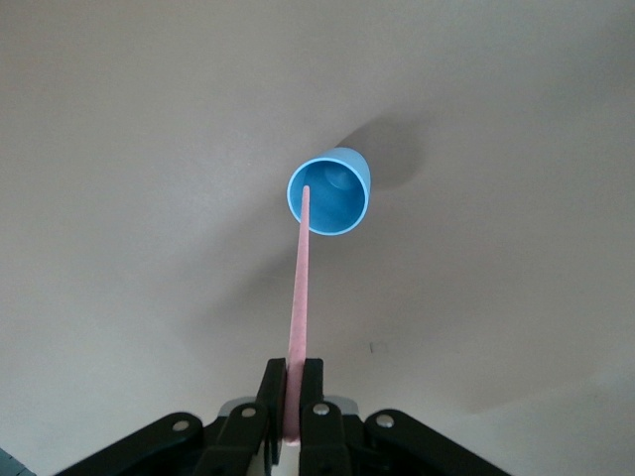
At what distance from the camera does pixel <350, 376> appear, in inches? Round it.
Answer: The camera is 24 inches from pixel <350, 376>.
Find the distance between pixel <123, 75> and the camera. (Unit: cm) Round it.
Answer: Its depth is about 48 centimeters.
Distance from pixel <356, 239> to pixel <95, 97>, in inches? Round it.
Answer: They're about 15 inches apart.
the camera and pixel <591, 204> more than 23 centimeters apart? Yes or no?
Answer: yes
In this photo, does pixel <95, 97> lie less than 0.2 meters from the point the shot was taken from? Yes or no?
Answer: no
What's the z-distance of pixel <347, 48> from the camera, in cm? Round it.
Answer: It's about 41 centimeters away.
